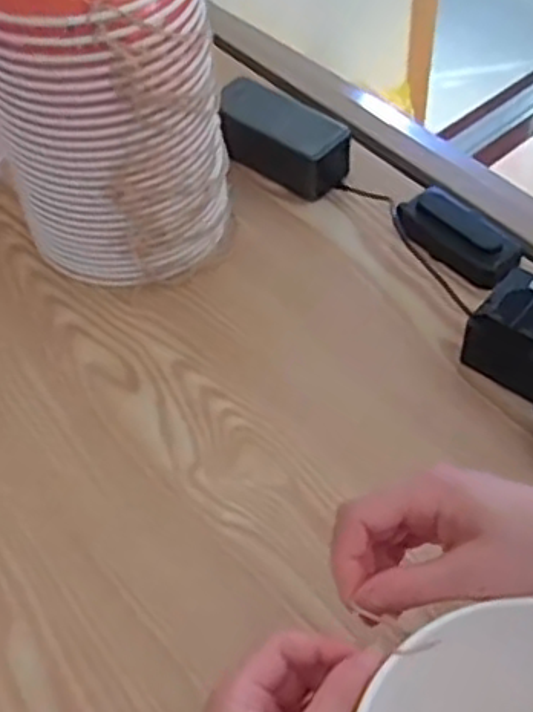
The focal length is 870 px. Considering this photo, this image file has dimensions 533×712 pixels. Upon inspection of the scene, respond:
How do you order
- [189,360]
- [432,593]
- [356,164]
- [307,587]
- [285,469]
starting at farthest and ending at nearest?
[356,164] > [189,360] > [285,469] > [307,587] > [432,593]

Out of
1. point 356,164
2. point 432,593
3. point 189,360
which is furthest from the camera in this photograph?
point 356,164

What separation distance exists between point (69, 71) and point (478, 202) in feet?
1.221

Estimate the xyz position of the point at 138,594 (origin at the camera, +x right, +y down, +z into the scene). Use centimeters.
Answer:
(-7.7, 14.6, 53.2)

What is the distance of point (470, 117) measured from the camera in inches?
85.52

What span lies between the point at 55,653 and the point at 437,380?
31.7cm

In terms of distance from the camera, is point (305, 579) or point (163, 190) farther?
point (163, 190)

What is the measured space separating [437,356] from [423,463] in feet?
0.321

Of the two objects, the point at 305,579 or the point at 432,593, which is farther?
the point at 305,579

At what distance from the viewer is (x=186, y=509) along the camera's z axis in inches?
22.44

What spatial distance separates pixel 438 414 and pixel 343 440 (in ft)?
0.239

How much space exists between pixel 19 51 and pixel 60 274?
197 mm

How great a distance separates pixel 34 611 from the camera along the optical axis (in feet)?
1.725

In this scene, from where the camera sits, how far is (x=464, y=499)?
38.9 cm

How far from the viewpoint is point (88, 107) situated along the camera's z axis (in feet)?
1.885

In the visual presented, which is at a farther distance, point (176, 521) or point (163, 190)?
point (163, 190)

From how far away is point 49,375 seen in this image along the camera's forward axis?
0.644 metres

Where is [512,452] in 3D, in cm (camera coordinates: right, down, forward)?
(16.9, 6.7, 58.9)

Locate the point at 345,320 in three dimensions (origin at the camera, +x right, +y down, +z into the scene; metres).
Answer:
(0.061, -0.027, 0.668)

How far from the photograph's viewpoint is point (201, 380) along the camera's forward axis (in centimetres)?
63.4

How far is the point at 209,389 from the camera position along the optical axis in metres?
0.628

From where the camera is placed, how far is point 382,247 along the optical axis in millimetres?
713

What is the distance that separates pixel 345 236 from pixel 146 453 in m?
0.258
